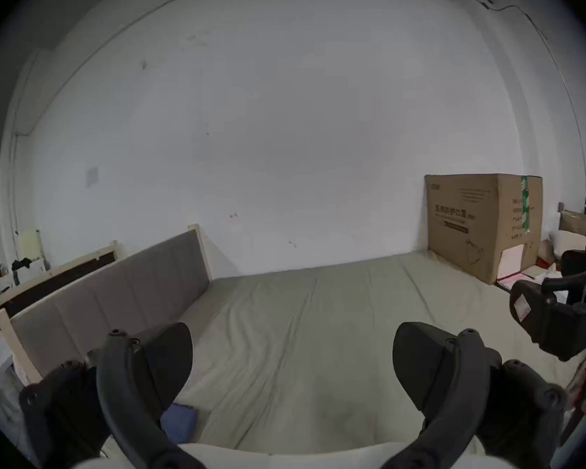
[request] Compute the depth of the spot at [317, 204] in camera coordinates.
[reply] Approximately 1155 millimeters.
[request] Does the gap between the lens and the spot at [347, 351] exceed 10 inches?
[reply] Yes
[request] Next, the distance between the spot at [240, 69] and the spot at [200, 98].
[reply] I'd say 324 millimeters.
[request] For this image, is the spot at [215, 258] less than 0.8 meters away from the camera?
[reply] No
